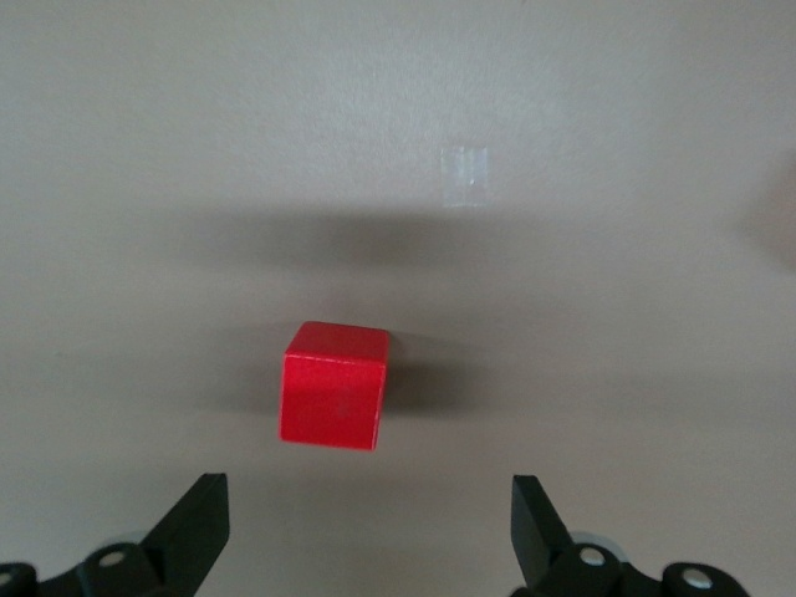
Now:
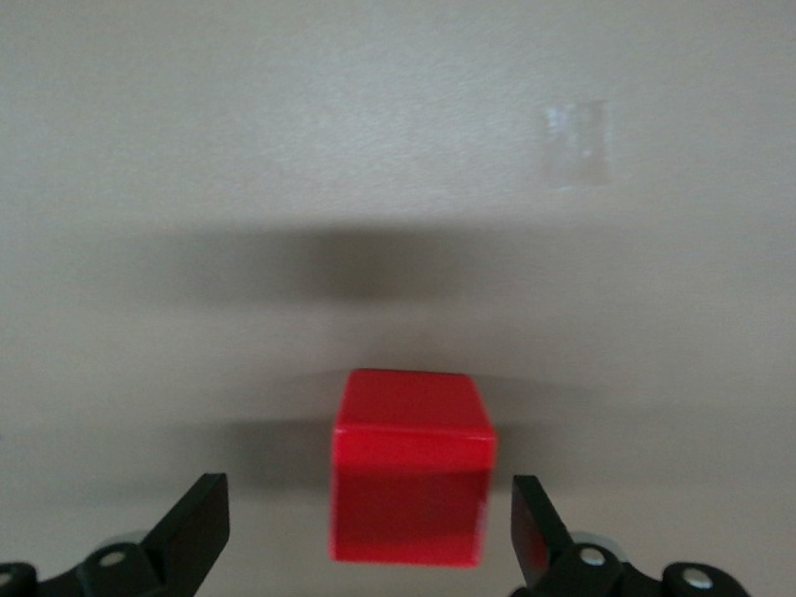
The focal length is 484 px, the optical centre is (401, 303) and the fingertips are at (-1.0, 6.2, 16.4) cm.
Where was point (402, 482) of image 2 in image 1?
[327, 391]
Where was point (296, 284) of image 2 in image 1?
[264, 254]
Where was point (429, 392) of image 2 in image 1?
[354, 338]
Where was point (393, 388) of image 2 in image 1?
[330, 334]
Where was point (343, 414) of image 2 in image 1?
[292, 346]
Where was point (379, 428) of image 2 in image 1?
[314, 355]
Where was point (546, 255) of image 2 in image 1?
[442, 248]
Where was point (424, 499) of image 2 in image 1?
[342, 403]
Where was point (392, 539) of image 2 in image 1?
[319, 428]
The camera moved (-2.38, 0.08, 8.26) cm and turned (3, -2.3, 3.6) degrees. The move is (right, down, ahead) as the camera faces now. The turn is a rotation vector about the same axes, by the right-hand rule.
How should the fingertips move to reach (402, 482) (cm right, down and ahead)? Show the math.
Same point in image 1: (327, 391)
Lens distortion: small
Corrected for the turn = (327, 391) rotated by (-3, 2.3, -3.6) degrees = (353, 421)
Shift in y = 421 - 482 = -61 px
Pixels from centre = 421 - 303 = 118 px
Depth = (focal length × move down - pixels from centre × move ahead) / shift = (484 × 0.08 - 118 × 8.26) / (-61) = (38.72 - 974.68) / (-61) = -935.96 / (-61) = 15.3 cm
Right of the camera = (x - centre x) × depth / focal length = (402 - 401) × 15.3 / 484 = 0.0 cm
Down from the camera = (y - centre y) × depth / focal length = (482 - 303) × 15.3 / 484 = 5.7 cm
Offset = (right, down, depth) - fingertips = (0.0, 5.7, 15.3) - (-1.0, 6.2, 16.4) = (1.0, -0.5, -1.1) cm
Between the fingers? yes
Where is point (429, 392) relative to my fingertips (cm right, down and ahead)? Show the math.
Same point in image 1: (354, 338)
Lens distortion: small
Corrected for the turn = (354, 338) rotated by (-3, 2.3, -3.6) degrees = (376, 366)
Shift in x = 376 - 429 = -53 px
Pixels from centre = 376 - 401 = -25 px
Depth = (focal length × move right - pixels from centre × move ahead) / shift = (484 × (-2.38) - (-25) × 8.26) / (-53) = (-1151.92 - (-206.5)) / (-53) = -945.42 / (-53) = 17.8 cm
Right of the camera = (x - centre x) × depth / focal length = (429 - 401) × 17.8 / 484 = 1.0 cm
Down from the camera = (y - centre y) × depth / focal length = (392 - 303) × 17.8 / 484 = 3.3 cm
Offset = (right, down, depth) - fingertips = (1.0, 3.3, 17.8) - (-1.0, 6.2, 16.4) = (2.0, -2.9, 1.4) cm
Between the fingers? no
